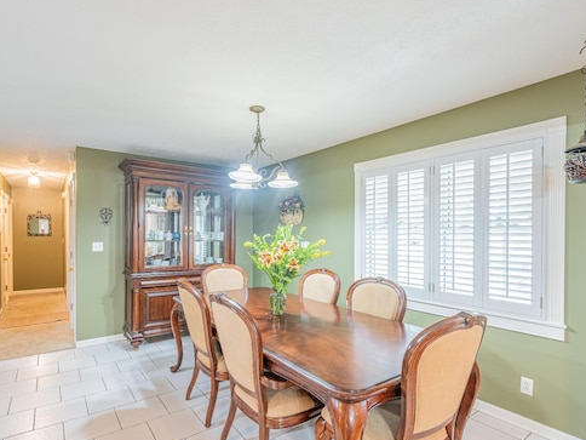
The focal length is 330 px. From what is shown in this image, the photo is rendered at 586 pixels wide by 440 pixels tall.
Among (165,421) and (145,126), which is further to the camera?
(145,126)

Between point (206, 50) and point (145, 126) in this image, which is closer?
point (206, 50)

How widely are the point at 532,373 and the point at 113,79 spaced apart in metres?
3.49

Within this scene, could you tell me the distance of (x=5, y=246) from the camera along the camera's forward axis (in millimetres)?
5854

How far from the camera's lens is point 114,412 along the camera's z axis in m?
2.47

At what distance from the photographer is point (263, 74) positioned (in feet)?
7.14

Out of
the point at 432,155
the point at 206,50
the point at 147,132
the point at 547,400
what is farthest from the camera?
the point at 147,132

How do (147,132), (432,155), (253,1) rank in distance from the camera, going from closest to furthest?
1. (253,1)
2. (432,155)
3. (147,132)

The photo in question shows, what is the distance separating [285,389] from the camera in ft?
6.11

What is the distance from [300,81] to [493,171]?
5.18 ft

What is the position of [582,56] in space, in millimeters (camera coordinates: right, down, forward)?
(1704, -961, 1971)

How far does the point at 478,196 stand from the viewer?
2.57 metres

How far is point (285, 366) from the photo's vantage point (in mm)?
1618

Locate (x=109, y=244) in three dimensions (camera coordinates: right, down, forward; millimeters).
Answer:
(-2326, 307, 4148)

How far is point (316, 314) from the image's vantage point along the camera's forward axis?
245 centimetres

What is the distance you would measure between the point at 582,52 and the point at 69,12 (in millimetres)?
2740

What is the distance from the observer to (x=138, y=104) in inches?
105

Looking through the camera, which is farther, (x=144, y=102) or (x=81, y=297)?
(x=81, y=297)

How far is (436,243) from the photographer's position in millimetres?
2840

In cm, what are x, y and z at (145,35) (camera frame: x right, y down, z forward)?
(-77, -96, 172)

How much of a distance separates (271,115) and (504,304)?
7.79 ft

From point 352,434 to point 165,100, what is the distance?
2.51 metres

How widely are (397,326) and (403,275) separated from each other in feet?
3.34
